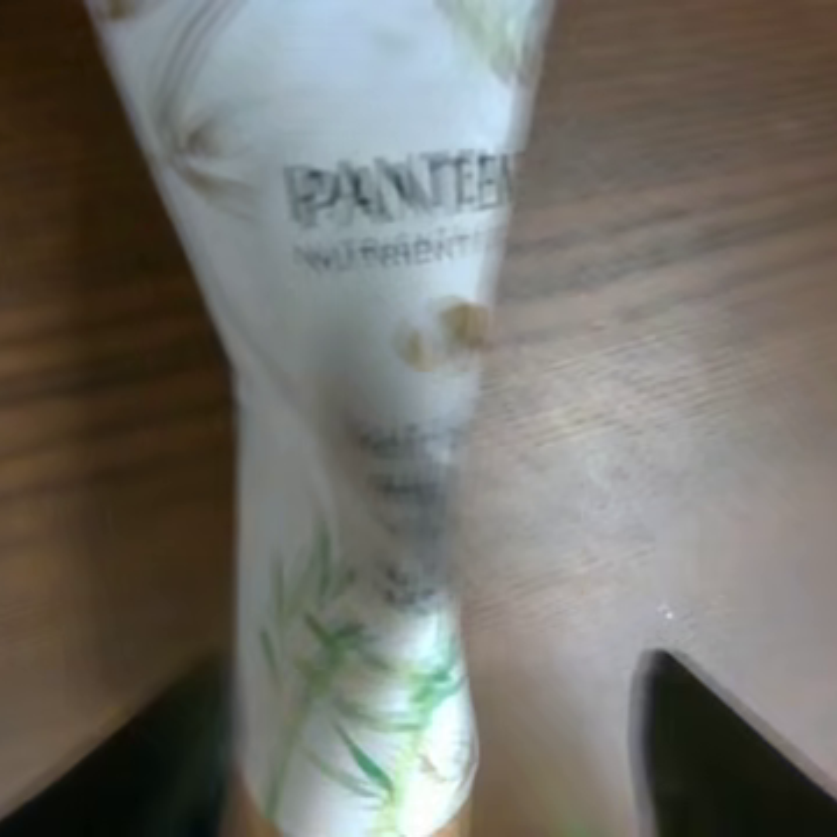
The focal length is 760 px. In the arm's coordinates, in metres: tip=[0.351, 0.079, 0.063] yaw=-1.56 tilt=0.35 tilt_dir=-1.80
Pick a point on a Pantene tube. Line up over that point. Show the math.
Pantene tube: pixel (326, 112)
Going straight down, the gripper lands at: (399, 635)
Gap right in the picture ~ -0.004 m
Gap up in the picture ~ 0.067 m
Picture right, in the arm's axes = (cos(yaw), sin(yaw)) = (cos(-1.56), sin(-1.56)) = (0.011, -1.000)
Picture up, in the arm's axes = (-sin(yaw), cos(yaw)) = (1.000, 0.011)
Move = gap right * picture right + gap up * picture up = -0.004 * (0.011, -1.000) + 0.067 * (1.000, 0.011) = (0.067, 0.005) m
New position = tip + move = (0.351, 0.079) + (0.067, 0.005) = (0.418, 0.084) m
Distance to move = sqrt(0.067**2 + 0.005**2) = 0.067 m
Lined up before the move (within 0.02 m)? 0.067 >= 0.02, so no
